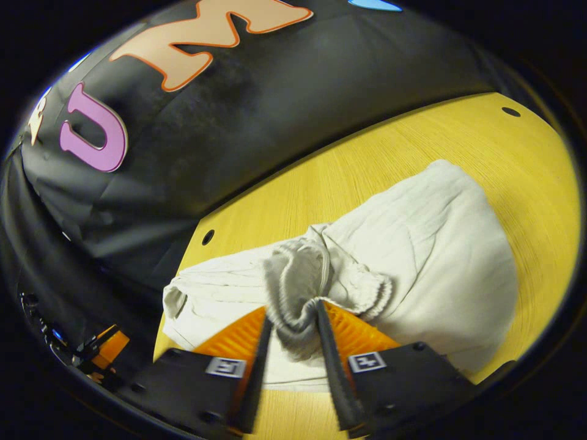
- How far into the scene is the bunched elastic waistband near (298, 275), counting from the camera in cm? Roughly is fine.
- ~15 cm
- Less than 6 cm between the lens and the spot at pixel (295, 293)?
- No
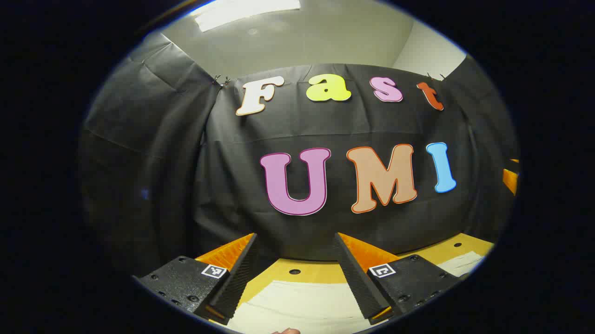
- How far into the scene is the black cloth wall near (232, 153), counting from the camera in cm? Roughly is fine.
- ~62 cm
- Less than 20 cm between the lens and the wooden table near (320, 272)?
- No
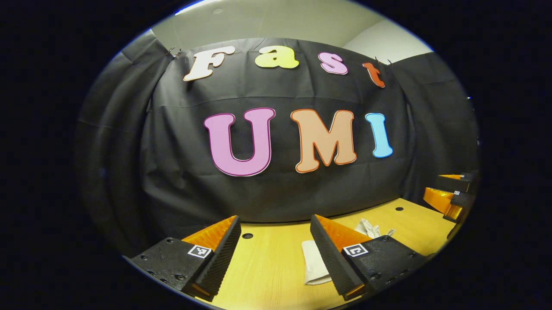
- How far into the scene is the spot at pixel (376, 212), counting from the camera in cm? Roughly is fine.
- ~56 cm
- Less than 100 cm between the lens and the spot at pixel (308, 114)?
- Yes
